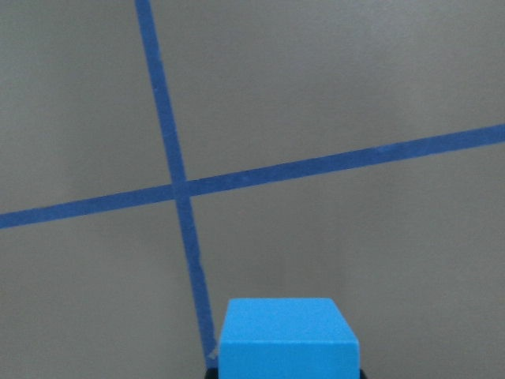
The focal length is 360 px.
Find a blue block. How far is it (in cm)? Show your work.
Position in the image: (274, 339)
Edge pixels: (221, 338), (356, 338)
Size in pixels = 356 - 221 = 135 px
Real size ≈ 4.6 cm
Depth = focal length * real size / size in pixels = 360 * 4.6 / 135 = 12.3 cm
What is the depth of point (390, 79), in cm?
21.1
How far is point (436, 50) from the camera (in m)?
0.207
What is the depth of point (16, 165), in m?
0.248
